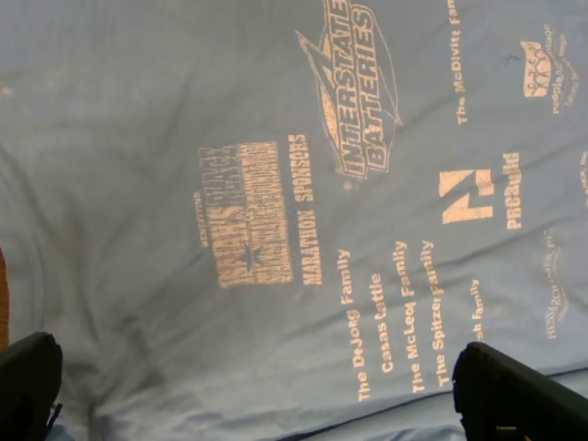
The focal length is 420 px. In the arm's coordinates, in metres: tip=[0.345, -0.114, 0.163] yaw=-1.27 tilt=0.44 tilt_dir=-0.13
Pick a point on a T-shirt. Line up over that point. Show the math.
T-shirt: pixel (318, 179)
Spot straight below the gripper: (209, 249)
Offset right in the image ~ 0.068 m
Offset up in the image ~ 0.044 m
Image right, in the arm's axes = (cos(yaw), sin(yaw)) = (cos(-1.27), sin(-1.27)) = (0.296, -0.955)
Image up, in the arm's axes = (-sin(yaw), cos(yaw)) = (0.955, 0.296)
Move = offset right * image right + offset up * image up = 0.068 * (0.296, -0.955) + 0.044 * (0.955, 0.296) = (0.062, -0.052) m
Goal = tip + move = (0.345, -0.114) + (0.062, -0.052) = (0.407, -0.166) m
Length of the move = sqrt(0.062**2 + (-0.052)**2) = 0.081 m
Lined up already (within 0.02 m)? 0.081 >= 0.02, so no
